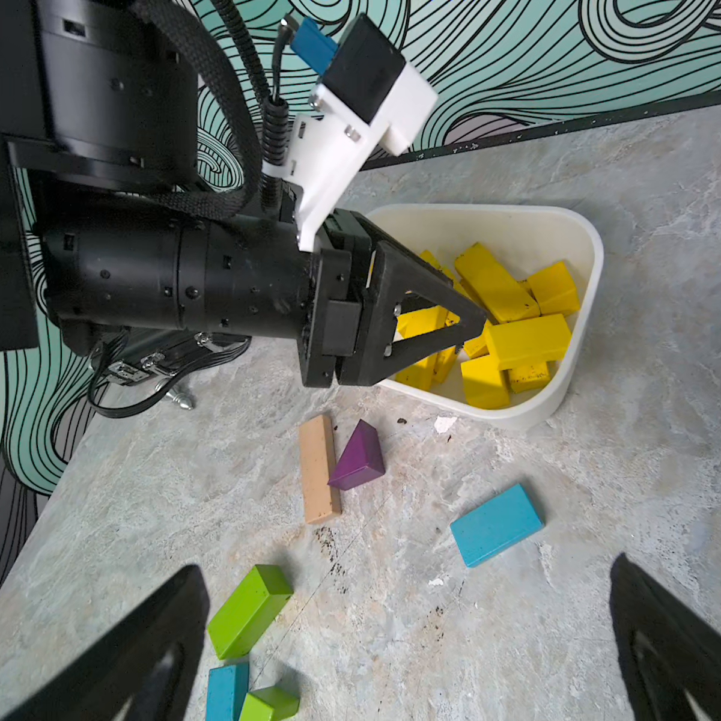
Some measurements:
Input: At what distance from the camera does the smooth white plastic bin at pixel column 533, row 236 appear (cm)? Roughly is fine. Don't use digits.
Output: thirty-four centimetres
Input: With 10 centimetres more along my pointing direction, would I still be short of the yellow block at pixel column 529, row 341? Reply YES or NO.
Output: YES
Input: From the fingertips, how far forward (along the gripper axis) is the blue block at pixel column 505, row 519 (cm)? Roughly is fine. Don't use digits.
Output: fourteen centimetres
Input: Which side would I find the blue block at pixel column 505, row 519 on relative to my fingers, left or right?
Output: right
